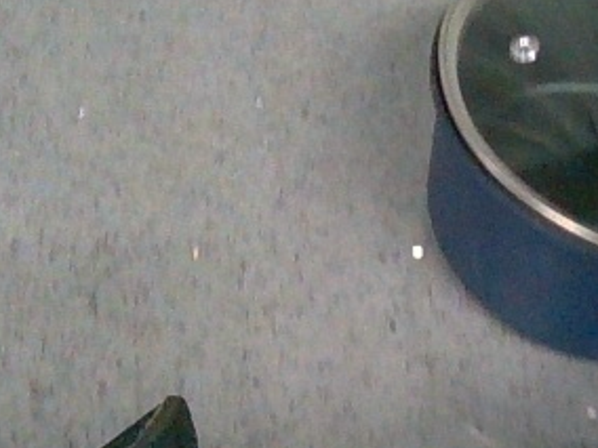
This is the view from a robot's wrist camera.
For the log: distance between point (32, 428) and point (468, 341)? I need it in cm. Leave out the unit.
16.1
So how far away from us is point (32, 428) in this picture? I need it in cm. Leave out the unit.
31.1
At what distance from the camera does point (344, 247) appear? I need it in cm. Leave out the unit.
35.2
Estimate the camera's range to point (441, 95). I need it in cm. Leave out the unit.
29.0
